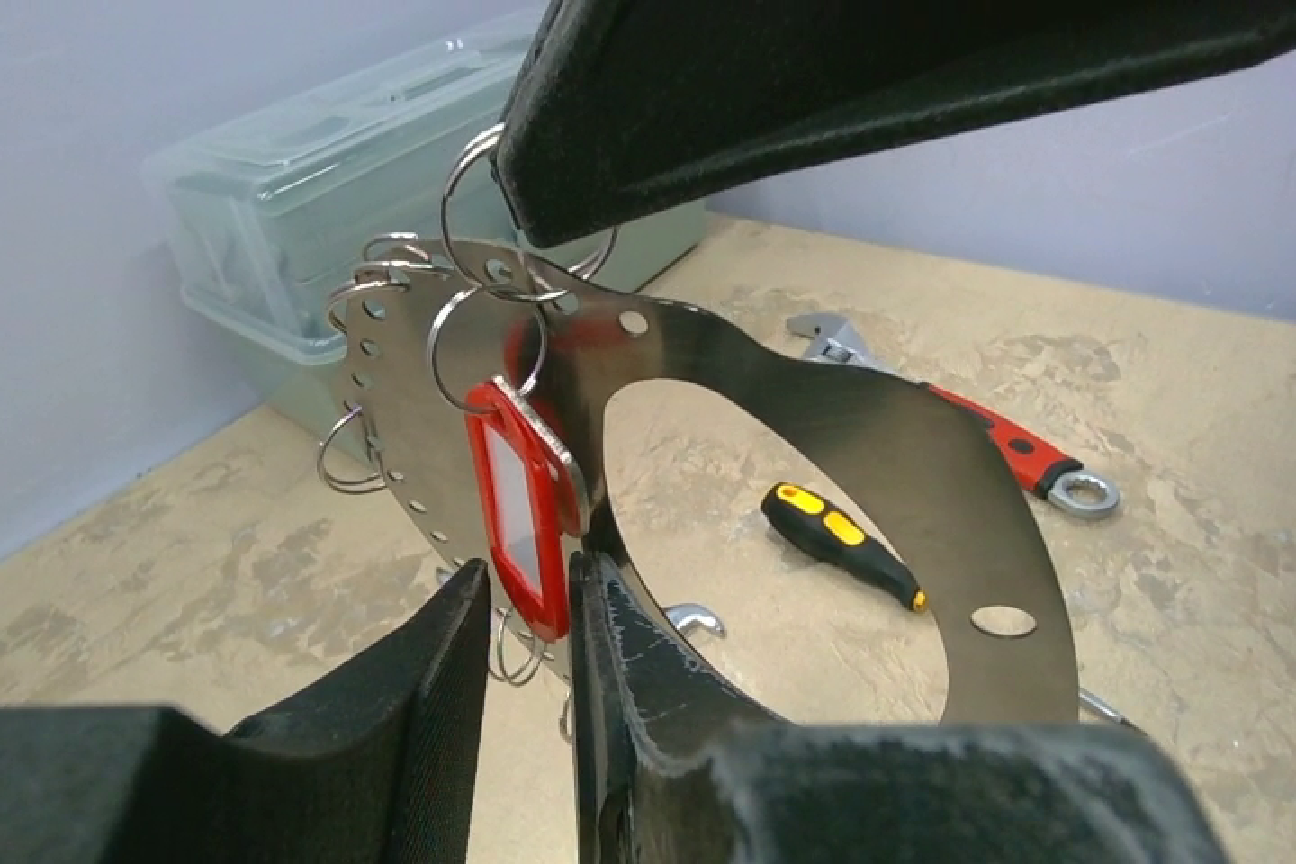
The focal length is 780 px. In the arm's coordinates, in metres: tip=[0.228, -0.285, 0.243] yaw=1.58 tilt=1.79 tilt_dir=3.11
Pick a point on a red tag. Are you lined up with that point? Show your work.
Red tag: pixel (522, 463)
Going straight down, the gripper lands at: (539, 565)
Offset right in the picture ~ 0.005 m, after correcting for the viewing angle (in raw pixels, the point is left of the landing spot)
Offset up in the picture ~ -0.009 m, after correcting for the viewing angle (in raw pixels, the point is above the landing spot)
Picture right, in the arm's axes = (cos(yaw), sin(yaw)) = (cos(1.58), sin(1.58)) = (-0.009, 1.000)
Picture up, in the arm's axes = (-sin(yaw), cos(yaw)) = (-1.000, -0.009)
Move = offset right * picture right + offset up * picture up = 0.005 * (-0.009, 1.000) + (-0.009) * (-1.000, -0.009) = (0.009, 0.005) m
Target = tip + move = (0.228, -0.285) + (0.009, 0.005) = (0.237, -0.280) m
Distance to move = sqrt(0.009**2 + 0.005**2) = 0.010 m
Lined up (within 0.02 m)? 0.010 < 0.02, so yes
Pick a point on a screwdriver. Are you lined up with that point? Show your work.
Screwdriver: pixel (814, 526)
Going straight down, the gripper lands at: (539, 565)
Offset right in the picture ~ 0.099 m
Offset up in the picture ~ 0.200 m
Picture right, in the arm's axes = (cos(yaw), sin(yaw)) = (cos(1.58), sin(1.58)) = (-0.009, 1.000)
Picture up, in the arm's axes = (-sin(yaw), cos(yaw)) = (-1.000, -0.009)
Move = offset right * picture right + offset up * picture up = 0.099 * (-0.009, 1.000) + 0.200 * (-1.000, -0.009) = (-0.201, 0.097) m
Target = tip + move = (0.228, -0.285) + (-0.201, 0.097) = (0.027, -0.188) m
Distance to move = sqrt((-0.201)**2 + 0.097**2) = 0.223 m
Lined up (within 0.02 m)? 0.223 >= 0.02, so no
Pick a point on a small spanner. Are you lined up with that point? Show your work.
Small spanner: pixel (1048, 472)
Going straight down, the gripper lands at: (539, 565)
Offset right in the picture ~ 0.234 m
Offset up in the picture ~ 0.228 m
Picture right, in the arm's axes = (cos(yaw), sin(yaw)) = (cos(1.58), sin(1.58)) = (-0.009, 1.000)
Picture up, in the arm's axes = (-sin(yaw), cos(yaw)) = (-1.000, -0.009)
Move = offset right * picture right + offset up * picture up = 0.234 * (-0.009, 1.000) + 0.228 * (-1.000, -0.009) = (-0.230, 0.232) m
Target = tip + move = (0.228, -0.285) + (-0.230, 0.232) = (-0.002, -0.053) m
Distance to move = sqrt((-0.230)**2 + 0.232**2) = 0.327 m
Lined up (within 0.02 m)? 0.327 >= 0.02, so no
